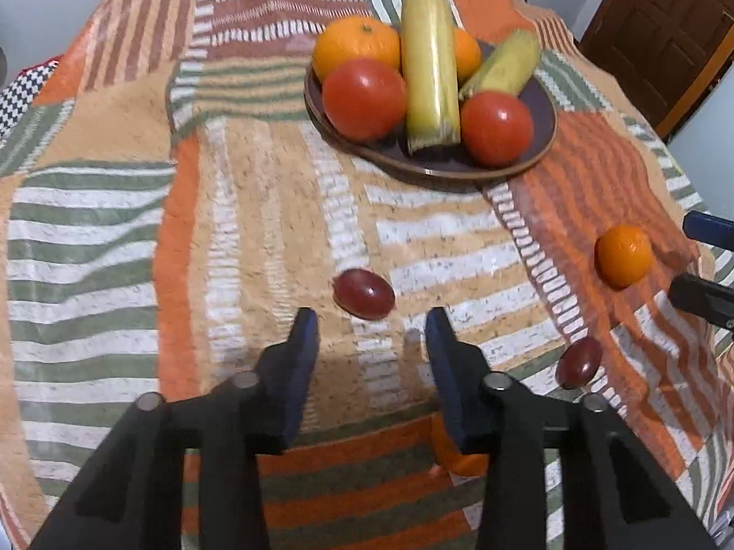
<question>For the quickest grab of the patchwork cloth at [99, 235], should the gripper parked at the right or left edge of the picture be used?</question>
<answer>Left</answer>
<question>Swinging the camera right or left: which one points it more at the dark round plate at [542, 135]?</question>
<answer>Right</answer>
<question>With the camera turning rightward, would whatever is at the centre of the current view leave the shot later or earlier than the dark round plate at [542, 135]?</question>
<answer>Earlier</answer>
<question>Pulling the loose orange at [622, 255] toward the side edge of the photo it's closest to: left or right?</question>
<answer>Right</answer>
